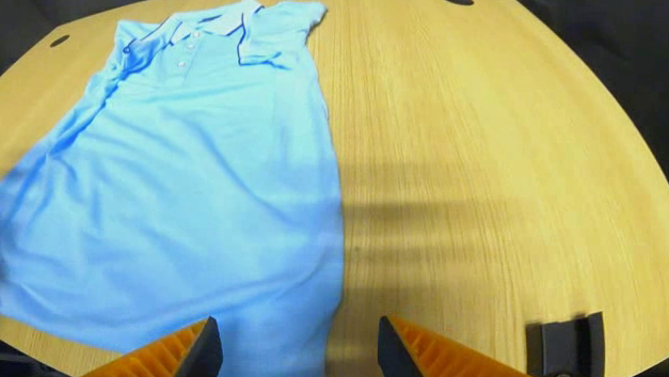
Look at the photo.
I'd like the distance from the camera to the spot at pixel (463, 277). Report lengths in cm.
approx. 19.8cm
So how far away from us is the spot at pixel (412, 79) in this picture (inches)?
approx. 12.5in
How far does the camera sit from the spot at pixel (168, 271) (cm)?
approx. 20.0cm
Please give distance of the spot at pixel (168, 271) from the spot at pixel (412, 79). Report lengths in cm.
approx. 28.8cm
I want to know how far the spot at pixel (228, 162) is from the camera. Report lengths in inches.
approx. 10.1in
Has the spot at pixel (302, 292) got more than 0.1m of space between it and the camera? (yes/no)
yes
